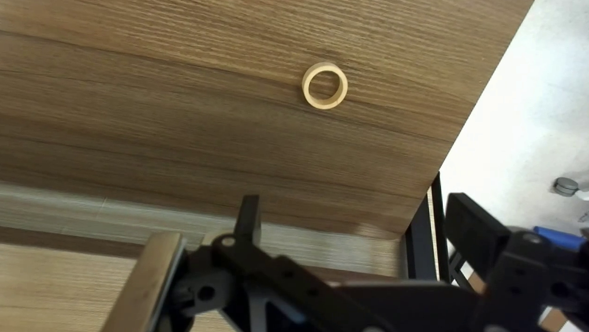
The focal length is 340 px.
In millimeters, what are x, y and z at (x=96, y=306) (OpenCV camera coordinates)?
(-145, 103, 252)

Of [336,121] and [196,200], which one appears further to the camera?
[196,200]

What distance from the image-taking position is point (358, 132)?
0.358m

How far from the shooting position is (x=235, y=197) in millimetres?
385

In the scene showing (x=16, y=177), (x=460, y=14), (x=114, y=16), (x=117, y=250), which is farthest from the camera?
(x=16, y=177)

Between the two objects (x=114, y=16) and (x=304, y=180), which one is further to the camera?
(x=304, y=180)

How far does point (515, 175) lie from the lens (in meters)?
1.410

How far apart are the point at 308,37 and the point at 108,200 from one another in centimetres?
26.9

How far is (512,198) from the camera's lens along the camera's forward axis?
1.477 meters

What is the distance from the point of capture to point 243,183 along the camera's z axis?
0.377 metres

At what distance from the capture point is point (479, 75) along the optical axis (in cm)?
33.9

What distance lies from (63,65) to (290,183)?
0.239 meters

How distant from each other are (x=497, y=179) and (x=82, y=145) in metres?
1.504

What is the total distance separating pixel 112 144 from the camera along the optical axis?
34.2 centimetres

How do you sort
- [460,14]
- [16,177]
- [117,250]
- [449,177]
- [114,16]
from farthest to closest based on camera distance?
[449,177] → [16,177] → [460,14] → [114,16] → [117,250]

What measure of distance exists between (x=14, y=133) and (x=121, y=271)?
0.200 meters

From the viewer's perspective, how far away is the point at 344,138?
360 mm

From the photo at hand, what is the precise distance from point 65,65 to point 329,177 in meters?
0.272

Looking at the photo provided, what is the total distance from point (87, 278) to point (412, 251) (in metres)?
0.364

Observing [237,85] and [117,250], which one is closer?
[117,250]

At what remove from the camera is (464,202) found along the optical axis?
14.8 cm

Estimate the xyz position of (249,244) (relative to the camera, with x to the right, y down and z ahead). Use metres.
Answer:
(-0.015, 0.025, 0.111)

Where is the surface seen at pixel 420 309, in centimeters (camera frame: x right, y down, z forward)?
(3.2, 3.6, 8.7)
